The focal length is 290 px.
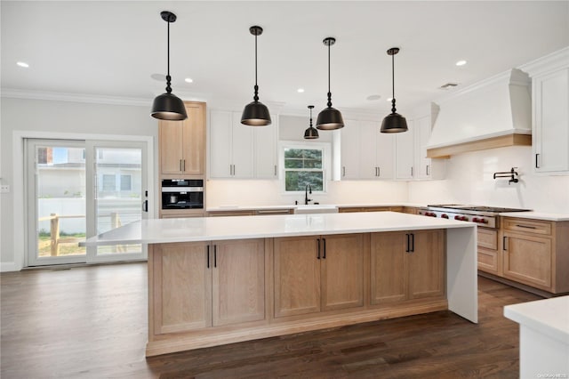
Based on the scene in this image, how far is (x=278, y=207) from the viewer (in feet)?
15.9

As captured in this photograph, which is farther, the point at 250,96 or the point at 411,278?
the point at 250,96

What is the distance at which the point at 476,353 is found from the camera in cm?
214

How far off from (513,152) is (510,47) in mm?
1637

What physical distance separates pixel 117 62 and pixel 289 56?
195 cm

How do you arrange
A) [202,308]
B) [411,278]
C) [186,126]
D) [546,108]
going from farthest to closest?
[186,126], [546,108], [411,278], [202,308]

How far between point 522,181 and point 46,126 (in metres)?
6.90

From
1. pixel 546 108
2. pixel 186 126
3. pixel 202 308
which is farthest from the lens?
pixel 186 126

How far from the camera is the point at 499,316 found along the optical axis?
2.74 m

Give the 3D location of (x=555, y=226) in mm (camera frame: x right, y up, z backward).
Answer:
(2896, -395, -3117)

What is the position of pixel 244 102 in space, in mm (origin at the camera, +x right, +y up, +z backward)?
(-661, 1449, -4871)

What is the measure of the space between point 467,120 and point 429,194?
5.69ft

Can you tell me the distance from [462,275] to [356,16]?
8.31 feet

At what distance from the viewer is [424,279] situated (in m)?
2.87

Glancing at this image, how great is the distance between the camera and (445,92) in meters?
4.53

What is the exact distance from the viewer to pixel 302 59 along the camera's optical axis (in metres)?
3.28

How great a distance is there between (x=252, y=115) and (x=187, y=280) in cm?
143

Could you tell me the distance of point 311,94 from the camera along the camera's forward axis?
4.57 m

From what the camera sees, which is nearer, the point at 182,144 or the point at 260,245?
the point at 260,245

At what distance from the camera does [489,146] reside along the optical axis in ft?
12.9

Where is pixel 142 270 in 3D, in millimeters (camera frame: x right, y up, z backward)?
(-2081, -1194, -4277)

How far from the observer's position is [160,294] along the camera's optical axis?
2215mm

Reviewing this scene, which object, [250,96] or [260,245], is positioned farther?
[250,96]
